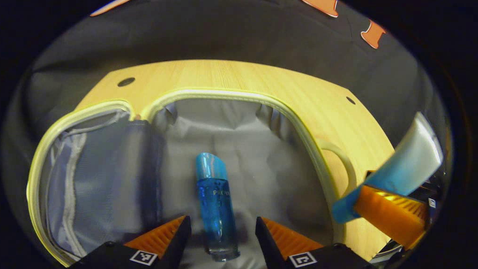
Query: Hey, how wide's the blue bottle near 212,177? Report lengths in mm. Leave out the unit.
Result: 35
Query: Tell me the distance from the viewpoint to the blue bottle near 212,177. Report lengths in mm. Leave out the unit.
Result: 173
